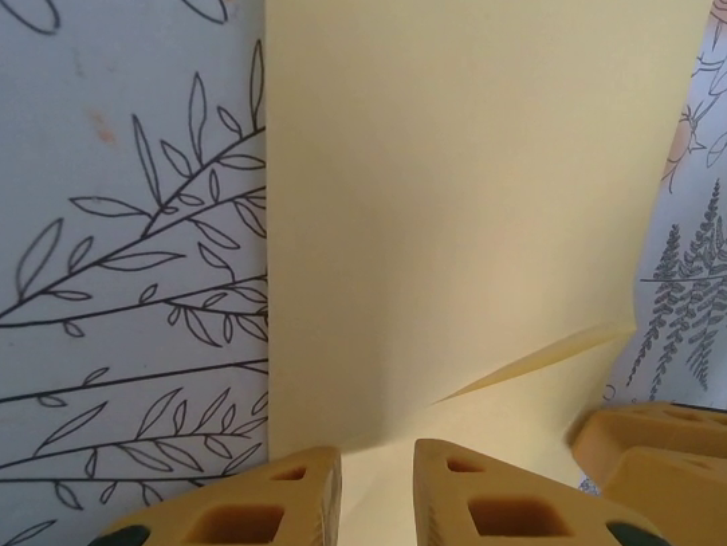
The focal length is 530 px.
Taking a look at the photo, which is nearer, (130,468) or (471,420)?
(130,468)

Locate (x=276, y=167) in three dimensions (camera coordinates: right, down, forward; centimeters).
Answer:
(-1.1, -1.3, 6.7)

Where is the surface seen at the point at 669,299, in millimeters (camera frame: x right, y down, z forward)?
(87, 8, 149)

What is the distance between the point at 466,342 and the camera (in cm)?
10.1

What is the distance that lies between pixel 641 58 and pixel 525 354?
0.208ft

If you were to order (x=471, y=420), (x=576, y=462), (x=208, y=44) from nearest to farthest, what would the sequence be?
1. (x=208, y=44)
2. (x=471, y=420)
3. (x=576, y=462)

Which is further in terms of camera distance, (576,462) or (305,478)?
(576,462)

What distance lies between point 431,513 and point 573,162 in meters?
0.07

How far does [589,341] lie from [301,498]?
8.7 centimetres

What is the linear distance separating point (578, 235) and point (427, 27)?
0.06m

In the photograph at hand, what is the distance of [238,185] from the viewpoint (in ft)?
0.21

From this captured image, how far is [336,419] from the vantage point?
8.9cm

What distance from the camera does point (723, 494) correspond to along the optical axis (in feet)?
0.33

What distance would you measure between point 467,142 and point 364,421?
50mm

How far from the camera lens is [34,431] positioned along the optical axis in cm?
6.2

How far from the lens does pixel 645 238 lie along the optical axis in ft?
0.42

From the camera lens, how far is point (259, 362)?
77 mm

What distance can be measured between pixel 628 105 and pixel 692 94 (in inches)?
0.97

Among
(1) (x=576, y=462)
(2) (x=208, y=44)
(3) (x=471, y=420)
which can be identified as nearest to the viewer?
(2) (x=208, y=44)

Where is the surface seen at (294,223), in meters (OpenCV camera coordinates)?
(-0.009, -0.007, 0.071)

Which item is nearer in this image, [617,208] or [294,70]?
[294,70]

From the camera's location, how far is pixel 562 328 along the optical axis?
0.12 metres

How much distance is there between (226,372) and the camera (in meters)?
0.07
